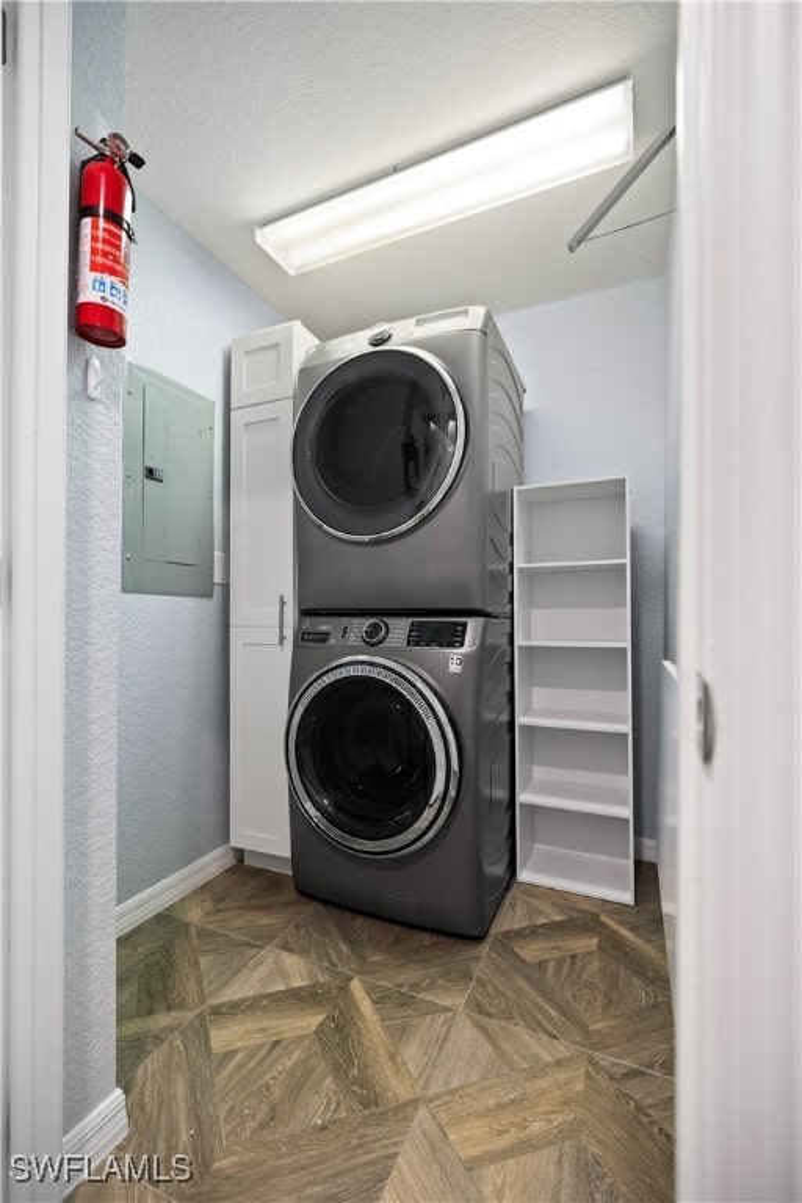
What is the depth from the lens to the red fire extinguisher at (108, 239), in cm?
91.6
